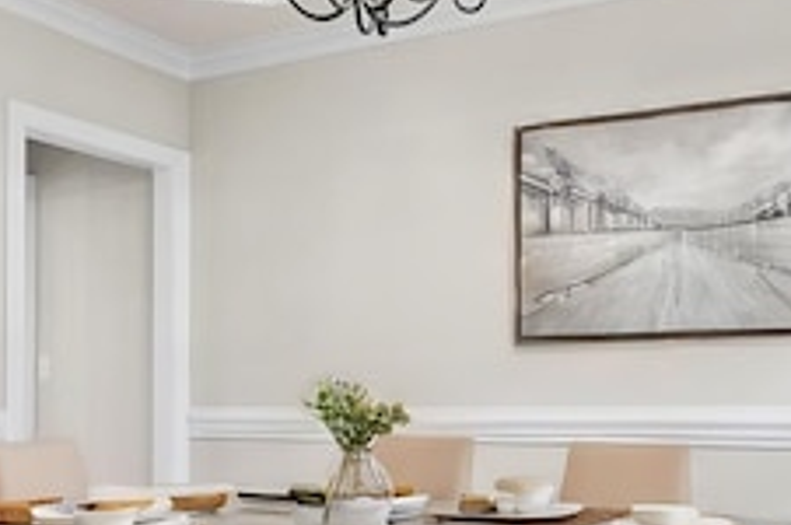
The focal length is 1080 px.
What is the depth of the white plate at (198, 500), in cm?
265.0
